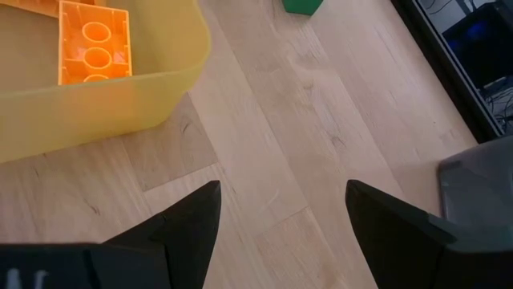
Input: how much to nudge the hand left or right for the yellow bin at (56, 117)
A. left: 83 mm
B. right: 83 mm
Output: A
